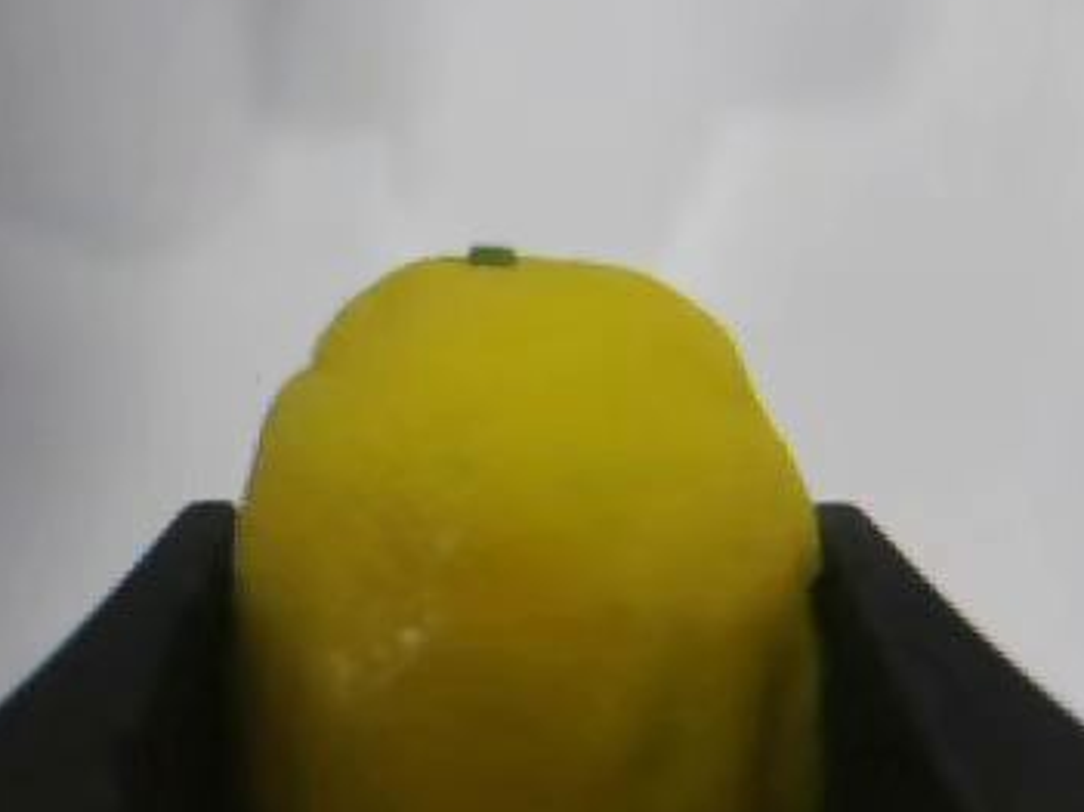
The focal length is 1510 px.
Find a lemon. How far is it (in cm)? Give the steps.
Pixel: (532, 776)
Edges: (238, 665), (815, 670)
Span in pixels = √((815 − 238)² + (670 − 665)²) = 577 px
Physical span ≈ 3.9 cm
Distance = focal length × physical span ÷ span in pixels = 1510 × 3.9 ÷ 577 = 10.2 cm
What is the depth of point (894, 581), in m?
0.102
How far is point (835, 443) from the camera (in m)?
0.204
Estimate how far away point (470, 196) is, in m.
0.200
